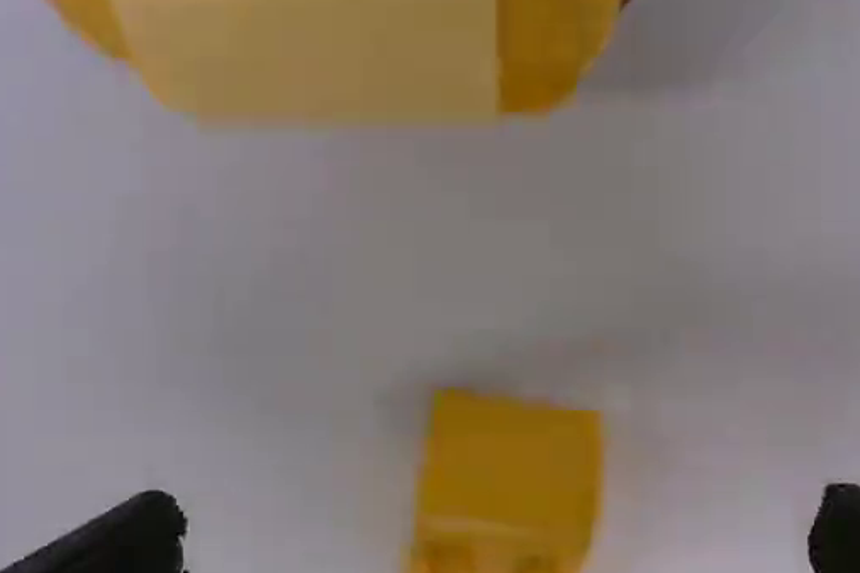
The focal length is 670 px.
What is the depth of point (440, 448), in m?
0.112
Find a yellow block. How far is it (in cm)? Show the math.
Position in the image: (504, 502)
Edges: (415, 516), (590, 546)
Size in pixels = √((590 - 415)² + (546 - 516)²) = 178 px
True size ≈ 3.0 cm
Distance = focal length × true size / size in pixels = 670 × 3.0 / 178 = 11.3 cm
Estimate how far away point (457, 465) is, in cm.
11.1
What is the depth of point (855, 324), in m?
0.112
